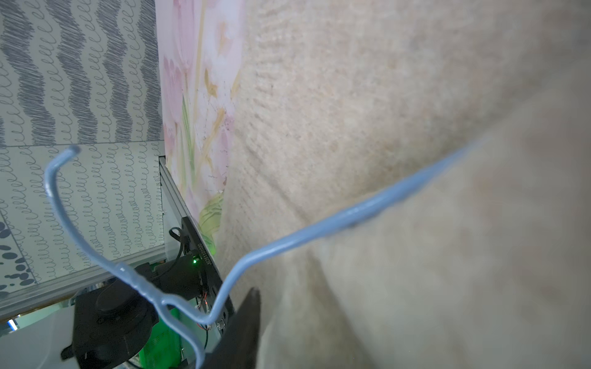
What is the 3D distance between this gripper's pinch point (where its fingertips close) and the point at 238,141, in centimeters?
11.6

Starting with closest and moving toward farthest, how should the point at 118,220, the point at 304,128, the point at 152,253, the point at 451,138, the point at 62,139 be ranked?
the point at 451,138, the point at 304,128, the point at 62,139, the point at 118,220, the point at 152,253

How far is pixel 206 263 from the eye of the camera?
12.67 inches

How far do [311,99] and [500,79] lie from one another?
0.211ft

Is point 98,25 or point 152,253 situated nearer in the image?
point 98,25

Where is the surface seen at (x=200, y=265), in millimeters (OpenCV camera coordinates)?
(-145, 125, 325)

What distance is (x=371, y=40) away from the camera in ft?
0.24

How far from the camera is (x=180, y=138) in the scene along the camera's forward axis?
1.147 feet

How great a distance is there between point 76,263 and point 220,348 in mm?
695

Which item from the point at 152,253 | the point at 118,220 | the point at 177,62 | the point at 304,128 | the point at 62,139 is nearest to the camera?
the point at 304,128

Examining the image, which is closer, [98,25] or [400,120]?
[400,120]

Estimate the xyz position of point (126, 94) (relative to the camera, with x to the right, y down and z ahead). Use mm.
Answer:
(-339, -162, 419)

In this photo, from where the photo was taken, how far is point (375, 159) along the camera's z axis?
0.259 ft

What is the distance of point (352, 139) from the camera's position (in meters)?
0.09

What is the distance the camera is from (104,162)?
1.475 ft

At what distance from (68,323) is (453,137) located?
0.37 meters

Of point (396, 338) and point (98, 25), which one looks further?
point (98, 25)

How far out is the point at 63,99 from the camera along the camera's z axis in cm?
36.7

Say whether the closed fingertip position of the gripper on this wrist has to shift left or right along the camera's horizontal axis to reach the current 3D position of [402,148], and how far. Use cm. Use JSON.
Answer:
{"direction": "right", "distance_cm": 3.7}

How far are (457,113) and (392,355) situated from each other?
2.79 inches

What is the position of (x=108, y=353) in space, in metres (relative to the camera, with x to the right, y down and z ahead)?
(-0.210, 0.183, 0.235)

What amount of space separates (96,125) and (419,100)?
0.56 meters

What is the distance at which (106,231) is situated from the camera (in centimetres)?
52.0

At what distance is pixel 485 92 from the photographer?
5.4 centimetres

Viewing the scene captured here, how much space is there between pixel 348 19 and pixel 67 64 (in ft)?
1.66

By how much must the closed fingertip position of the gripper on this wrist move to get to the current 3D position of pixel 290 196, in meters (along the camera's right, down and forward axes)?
(-0.002, -0.042, 0.025)

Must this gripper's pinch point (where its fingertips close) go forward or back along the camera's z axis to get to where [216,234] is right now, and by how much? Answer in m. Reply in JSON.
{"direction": "forward", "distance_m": 0.191}
